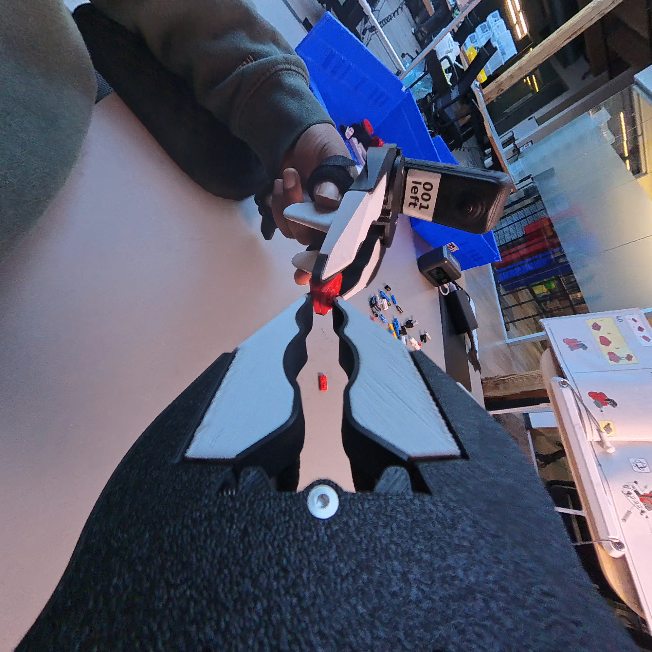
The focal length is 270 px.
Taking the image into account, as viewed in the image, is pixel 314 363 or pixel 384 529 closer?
pixel 384 529

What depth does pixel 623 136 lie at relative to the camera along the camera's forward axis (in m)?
4.062

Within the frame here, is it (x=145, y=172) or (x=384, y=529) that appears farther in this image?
(x=145, y=172)

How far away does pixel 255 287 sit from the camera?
273mm

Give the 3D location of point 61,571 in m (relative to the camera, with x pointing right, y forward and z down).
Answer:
(-0.133, 0.138, 0.123)

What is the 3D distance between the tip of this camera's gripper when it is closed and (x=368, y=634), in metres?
0.128

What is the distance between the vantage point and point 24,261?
0.162 metres

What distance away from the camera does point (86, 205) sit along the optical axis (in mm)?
192

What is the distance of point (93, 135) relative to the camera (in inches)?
8.22

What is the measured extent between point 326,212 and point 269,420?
0.479 feet

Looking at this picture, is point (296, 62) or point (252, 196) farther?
point (252, 196)

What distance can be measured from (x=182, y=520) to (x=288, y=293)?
26.2 centimetres

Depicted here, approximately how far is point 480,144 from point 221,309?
12.529 feet

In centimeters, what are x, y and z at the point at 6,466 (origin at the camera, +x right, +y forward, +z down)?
(-15.8, 13.5, 6.9)

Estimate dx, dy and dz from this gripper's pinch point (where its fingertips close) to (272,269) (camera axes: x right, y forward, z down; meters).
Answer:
(-0.057, 0.143, -0.046)

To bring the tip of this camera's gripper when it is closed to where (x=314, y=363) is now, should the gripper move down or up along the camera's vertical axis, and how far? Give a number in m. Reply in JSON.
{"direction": "down", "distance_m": 0.055}

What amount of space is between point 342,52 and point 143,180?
37.4 cm

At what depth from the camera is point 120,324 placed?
185 mm

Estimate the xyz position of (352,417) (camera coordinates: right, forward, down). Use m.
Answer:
(0.007, 0.073, 0.024)

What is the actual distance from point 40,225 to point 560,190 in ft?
19.715

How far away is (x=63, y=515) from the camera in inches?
5.64

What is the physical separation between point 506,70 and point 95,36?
20.217 ft

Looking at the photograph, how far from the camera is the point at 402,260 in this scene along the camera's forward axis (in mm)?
539

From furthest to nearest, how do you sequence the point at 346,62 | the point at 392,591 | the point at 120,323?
the point at 346,62 > the point at 120,323 > the point at 392,591

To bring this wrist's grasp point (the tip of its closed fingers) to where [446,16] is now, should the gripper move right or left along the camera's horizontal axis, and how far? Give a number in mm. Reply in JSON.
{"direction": "right", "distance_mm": 881}

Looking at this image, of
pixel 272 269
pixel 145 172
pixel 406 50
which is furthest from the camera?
pixel 406 50

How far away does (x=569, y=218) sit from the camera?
13.228ft
